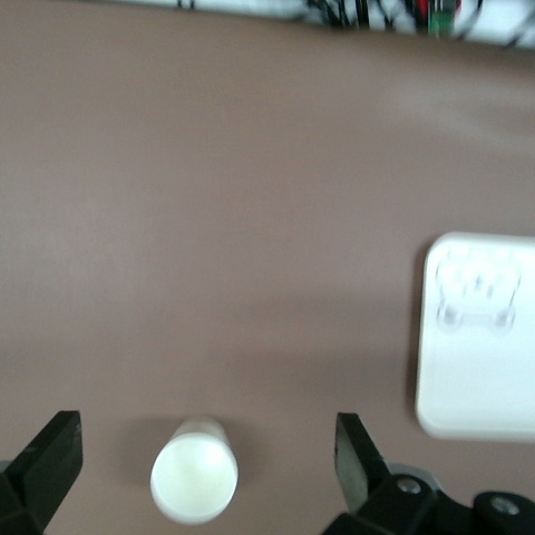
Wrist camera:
My camera shows the white cup @ (193, 478); should I move up or down in this frame to point straight at it?

down

sideways offset the white cup @ (193, 478) vs gripper
Report lengths in m.

0.030 left

What advance is still needed to bring the fingertips level with the white cup @ (193, 478), in m? Number only.

0.228

